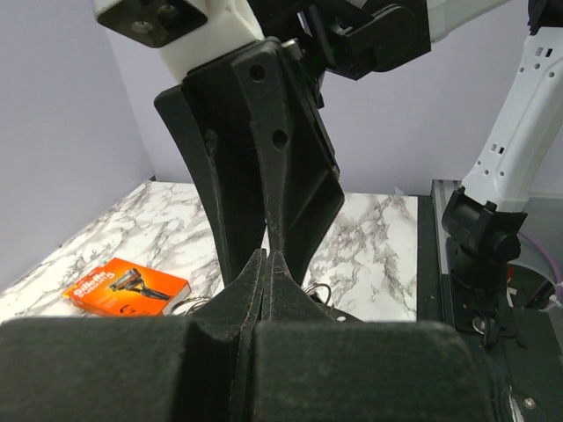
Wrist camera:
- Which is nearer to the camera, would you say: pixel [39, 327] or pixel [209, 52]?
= pixel [39, 327]
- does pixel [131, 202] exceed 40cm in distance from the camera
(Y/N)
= Y
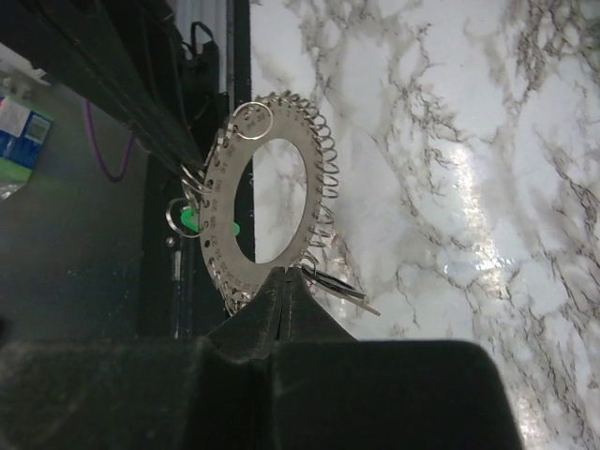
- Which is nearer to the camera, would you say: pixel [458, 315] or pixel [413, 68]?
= pixel [458, 315]
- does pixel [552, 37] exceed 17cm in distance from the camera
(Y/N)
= Y
